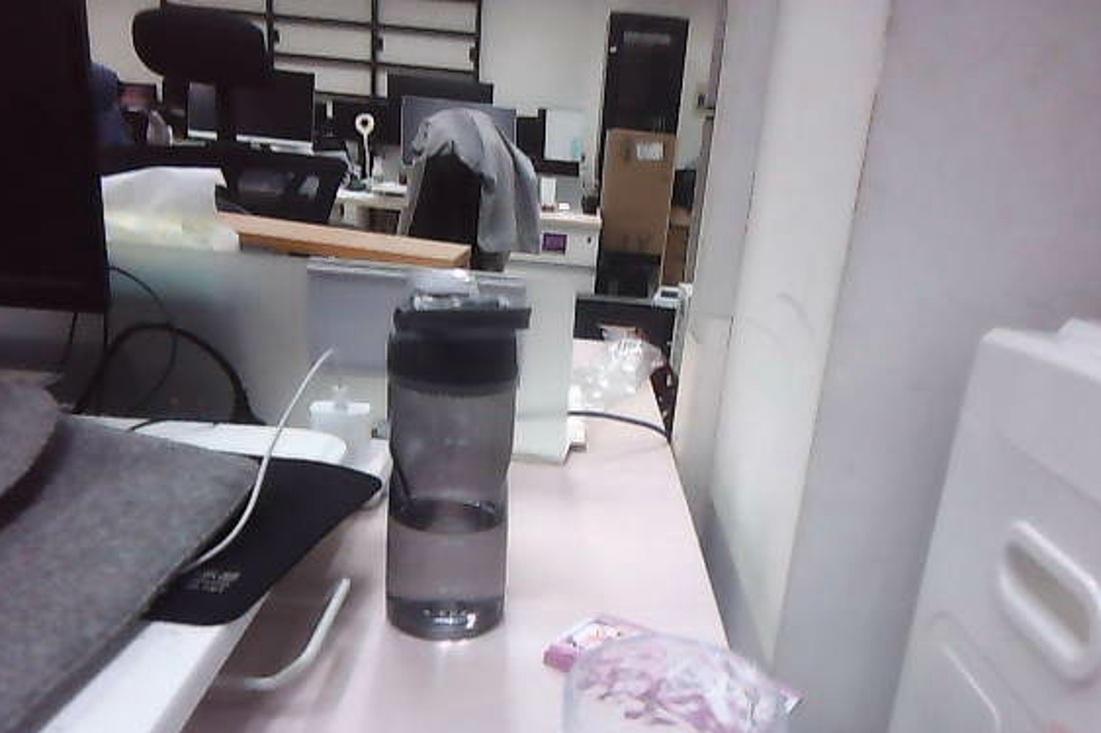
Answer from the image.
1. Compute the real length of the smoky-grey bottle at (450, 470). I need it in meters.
0.210 m
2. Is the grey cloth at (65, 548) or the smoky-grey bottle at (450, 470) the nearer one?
the grey cloth
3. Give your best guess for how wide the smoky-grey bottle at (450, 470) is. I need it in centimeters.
6.6 cm
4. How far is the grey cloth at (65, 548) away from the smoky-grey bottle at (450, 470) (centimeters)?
18.5 cm
